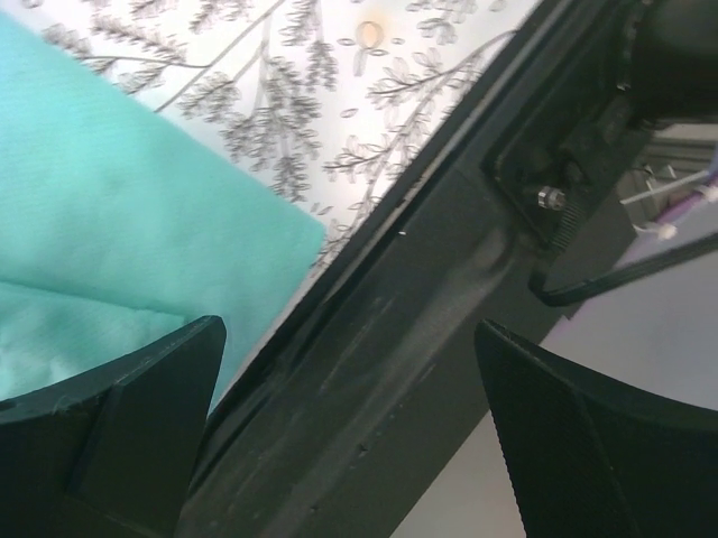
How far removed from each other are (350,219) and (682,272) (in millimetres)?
249

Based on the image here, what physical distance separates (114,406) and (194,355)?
40 millimetres

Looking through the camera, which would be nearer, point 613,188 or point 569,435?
point 569,435

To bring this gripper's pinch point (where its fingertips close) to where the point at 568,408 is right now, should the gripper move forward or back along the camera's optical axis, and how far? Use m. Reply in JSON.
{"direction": "back", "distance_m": 0.067}

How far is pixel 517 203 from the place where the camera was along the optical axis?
0.205 metres

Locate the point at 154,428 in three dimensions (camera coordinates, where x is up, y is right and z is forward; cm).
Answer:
(-3.5, -4.4, 9.8)

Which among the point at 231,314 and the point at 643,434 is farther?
the point at 231,314

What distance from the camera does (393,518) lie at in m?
0.244

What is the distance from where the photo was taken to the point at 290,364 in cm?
19.0

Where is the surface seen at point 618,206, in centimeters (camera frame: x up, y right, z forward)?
(3.6, 14.6, 23.8)

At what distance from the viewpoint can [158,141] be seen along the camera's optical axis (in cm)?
14.1

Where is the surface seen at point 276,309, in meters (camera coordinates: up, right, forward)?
(-0.015, -0.029, 0.176)

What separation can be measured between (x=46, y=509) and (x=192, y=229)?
4.01 inches

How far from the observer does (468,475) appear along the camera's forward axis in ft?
0.852

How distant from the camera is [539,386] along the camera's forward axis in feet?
0.315

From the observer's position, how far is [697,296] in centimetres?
29.8

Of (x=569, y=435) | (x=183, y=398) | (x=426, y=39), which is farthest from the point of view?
(x=426, y=39)

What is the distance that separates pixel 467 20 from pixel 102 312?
17.2 centimetres

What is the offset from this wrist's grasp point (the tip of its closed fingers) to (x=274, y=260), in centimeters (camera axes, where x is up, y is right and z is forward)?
(2.3, -2.8, 2.0)

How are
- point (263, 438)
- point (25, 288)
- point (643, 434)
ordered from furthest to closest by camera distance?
point (263, 438) > point (25, 288) > point (643, 434)

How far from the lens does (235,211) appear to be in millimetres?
157

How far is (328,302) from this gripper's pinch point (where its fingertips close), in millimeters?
40

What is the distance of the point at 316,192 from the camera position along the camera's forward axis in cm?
16.8

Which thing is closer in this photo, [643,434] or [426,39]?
[643,434]

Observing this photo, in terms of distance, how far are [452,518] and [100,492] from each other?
9.64 inches

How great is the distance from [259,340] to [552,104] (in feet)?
0.535

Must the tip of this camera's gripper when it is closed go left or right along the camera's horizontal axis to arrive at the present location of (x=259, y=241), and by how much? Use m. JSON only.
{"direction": "left", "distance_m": 0.032}
